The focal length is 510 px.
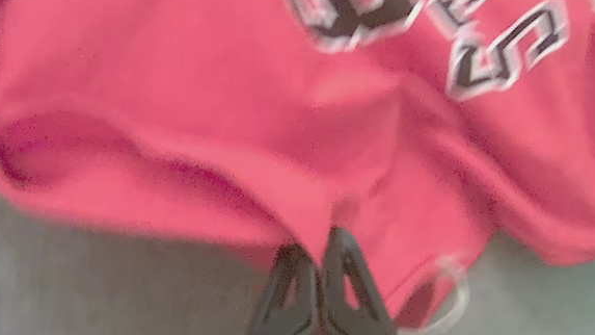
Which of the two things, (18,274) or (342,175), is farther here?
(342,175)

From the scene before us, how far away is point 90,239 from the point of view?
143 mm

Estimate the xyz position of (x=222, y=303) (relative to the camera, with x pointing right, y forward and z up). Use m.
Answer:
(-0.023, 0.153, -0.041)

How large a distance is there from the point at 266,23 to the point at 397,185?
0.077 meters

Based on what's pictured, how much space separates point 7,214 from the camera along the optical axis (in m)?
0.136

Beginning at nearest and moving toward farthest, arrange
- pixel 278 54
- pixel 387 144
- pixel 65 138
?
1. pixel 65 138
2. pixel 278 54
3. pixel 387 144

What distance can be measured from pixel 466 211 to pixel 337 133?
0.072 metres

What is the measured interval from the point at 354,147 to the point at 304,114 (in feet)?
0.082

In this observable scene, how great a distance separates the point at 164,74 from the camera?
149 millimetres

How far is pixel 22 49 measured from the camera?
13.4 centimetres

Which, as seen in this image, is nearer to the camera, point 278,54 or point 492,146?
point 278,54

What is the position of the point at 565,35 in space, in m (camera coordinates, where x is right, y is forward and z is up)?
(0.111, 0.208, 0.054)

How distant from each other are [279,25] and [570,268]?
174 mm

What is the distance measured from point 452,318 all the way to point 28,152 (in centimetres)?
15.3

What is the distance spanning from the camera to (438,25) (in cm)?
20.4

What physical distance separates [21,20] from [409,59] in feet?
0.440

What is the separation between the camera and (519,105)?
0.200 metres

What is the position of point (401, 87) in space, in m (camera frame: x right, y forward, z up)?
(0.040, 0.198, 0.031)

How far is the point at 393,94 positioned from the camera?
0.590 ft

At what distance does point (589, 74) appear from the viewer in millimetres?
216

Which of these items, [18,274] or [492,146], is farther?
[492,146]

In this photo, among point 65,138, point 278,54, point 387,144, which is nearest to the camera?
point 65,138

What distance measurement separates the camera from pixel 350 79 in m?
0.173
